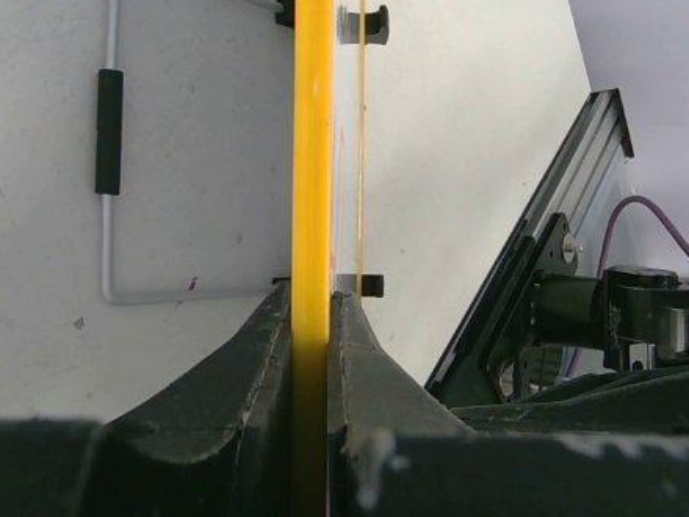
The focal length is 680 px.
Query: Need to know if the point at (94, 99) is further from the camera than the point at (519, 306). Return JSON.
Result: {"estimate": false}
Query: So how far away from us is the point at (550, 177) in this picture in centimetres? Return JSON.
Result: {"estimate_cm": 65.2}
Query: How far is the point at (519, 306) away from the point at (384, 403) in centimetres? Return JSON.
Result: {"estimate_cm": 51.7}
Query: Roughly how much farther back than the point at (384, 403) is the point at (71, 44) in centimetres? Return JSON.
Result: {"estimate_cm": 18.7}
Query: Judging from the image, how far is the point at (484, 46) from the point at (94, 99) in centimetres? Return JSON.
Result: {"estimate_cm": 35.5}
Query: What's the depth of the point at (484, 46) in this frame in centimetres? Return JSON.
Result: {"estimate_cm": 54.1}
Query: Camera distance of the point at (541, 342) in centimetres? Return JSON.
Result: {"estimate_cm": 60.1}
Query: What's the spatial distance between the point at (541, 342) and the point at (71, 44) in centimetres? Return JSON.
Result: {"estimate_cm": 46.4}
